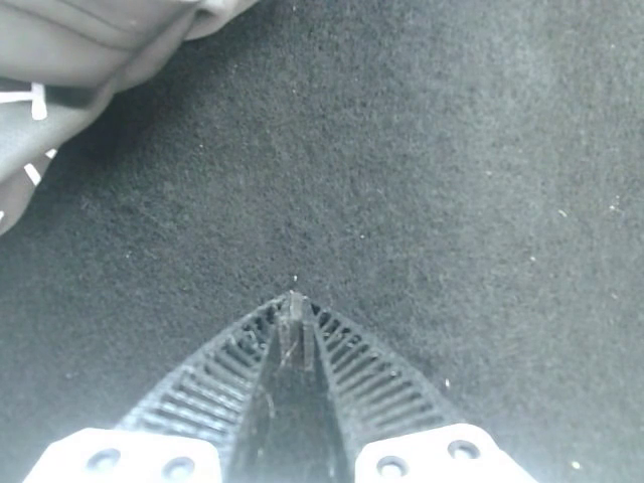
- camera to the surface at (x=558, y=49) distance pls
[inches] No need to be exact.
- about 6 in
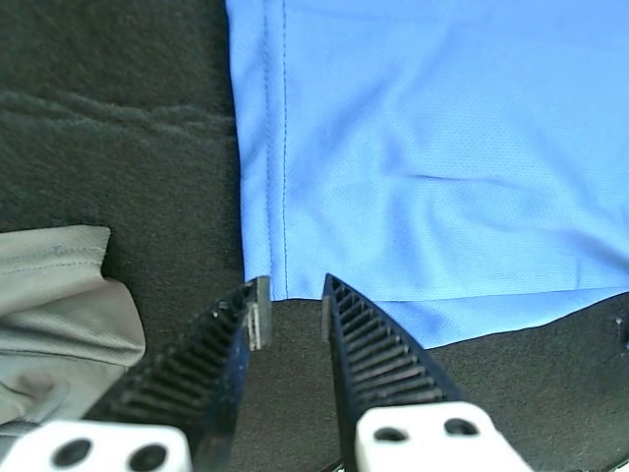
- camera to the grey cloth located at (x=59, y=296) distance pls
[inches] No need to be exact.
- about 8 in
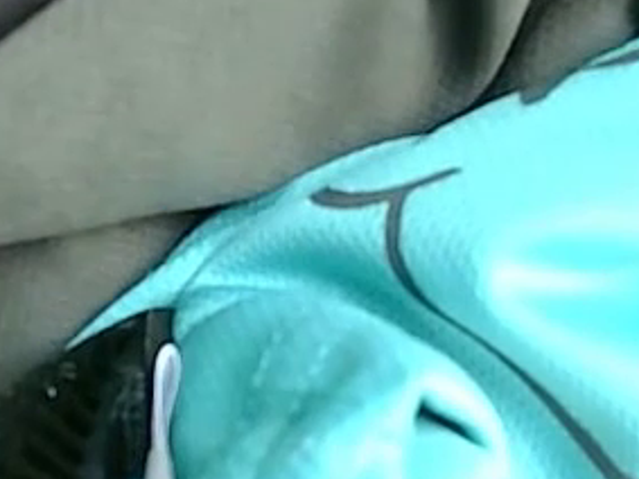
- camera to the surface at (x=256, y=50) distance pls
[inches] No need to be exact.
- about 5 in
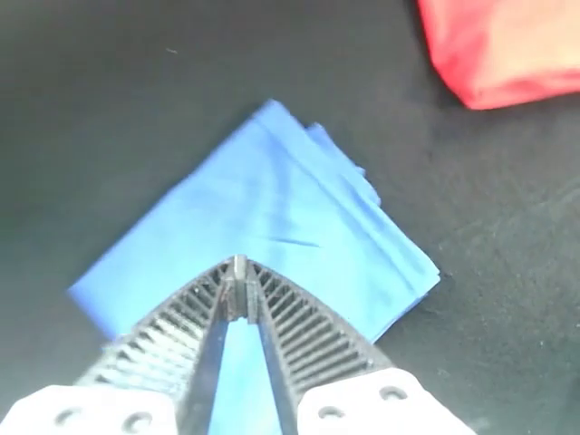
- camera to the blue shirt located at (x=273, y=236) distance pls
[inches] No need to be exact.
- about 11 in
